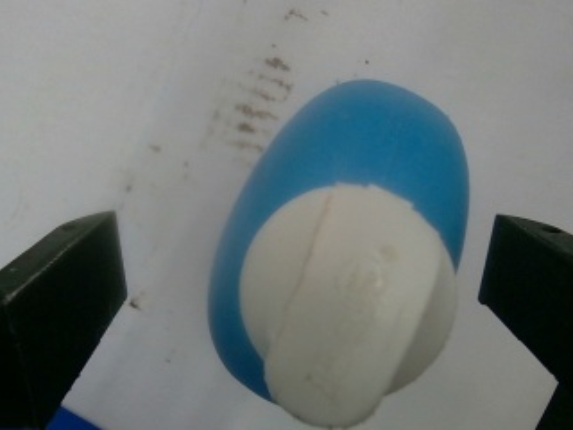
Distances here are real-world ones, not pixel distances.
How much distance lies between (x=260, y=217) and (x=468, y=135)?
0.212 m

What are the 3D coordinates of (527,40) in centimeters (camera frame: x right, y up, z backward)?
(14.5, 10.6, -24.3)

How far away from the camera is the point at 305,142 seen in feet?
0.269

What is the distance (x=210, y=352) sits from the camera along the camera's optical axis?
24.8cm

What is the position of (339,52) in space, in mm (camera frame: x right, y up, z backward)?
(33, 102, -246)

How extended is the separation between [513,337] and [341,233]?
238 millimetres

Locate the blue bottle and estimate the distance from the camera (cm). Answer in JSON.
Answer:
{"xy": [385, 153], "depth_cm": 7.8}

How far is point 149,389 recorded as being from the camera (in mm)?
249

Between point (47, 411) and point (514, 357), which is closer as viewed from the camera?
point (47, 411)

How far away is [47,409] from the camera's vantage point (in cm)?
6.6

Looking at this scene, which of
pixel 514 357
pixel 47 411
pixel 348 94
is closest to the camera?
pixel 47 411

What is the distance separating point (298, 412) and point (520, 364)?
0.804ft

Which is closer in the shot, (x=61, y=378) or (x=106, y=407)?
(x=61, y=378)

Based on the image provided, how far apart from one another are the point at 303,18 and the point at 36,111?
188 millimetres

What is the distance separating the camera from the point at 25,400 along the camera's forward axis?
62mm

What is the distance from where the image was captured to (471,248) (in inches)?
9.57

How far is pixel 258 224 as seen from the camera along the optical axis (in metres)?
0.072

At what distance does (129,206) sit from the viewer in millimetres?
249
